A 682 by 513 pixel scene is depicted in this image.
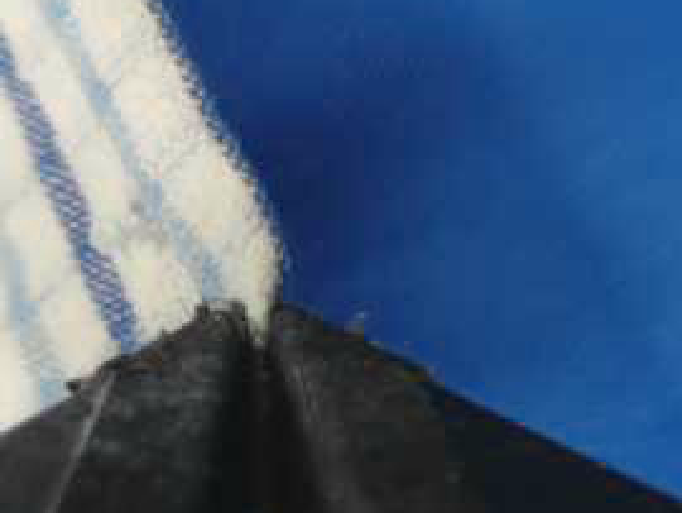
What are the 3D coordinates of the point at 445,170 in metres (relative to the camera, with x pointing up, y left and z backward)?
(0.013, -0.016, -0.258)

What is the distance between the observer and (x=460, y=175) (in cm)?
25.7

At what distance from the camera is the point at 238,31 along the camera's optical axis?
263 mm

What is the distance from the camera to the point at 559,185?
257mm

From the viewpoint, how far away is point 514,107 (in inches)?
10.22

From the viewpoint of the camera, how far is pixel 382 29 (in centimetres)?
26.2

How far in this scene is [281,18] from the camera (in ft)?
0.863

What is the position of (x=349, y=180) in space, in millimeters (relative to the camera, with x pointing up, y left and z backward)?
(12, -1, -257)

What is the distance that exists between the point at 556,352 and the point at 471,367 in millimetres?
13

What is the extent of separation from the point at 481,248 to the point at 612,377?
1.10 inches

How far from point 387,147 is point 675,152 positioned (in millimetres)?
45

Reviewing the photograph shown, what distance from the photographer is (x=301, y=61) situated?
0.261m

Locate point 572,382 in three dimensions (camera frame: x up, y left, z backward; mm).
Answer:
(-19, -35, -252)

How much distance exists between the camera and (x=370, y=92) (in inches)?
10.23

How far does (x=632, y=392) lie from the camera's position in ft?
0.826
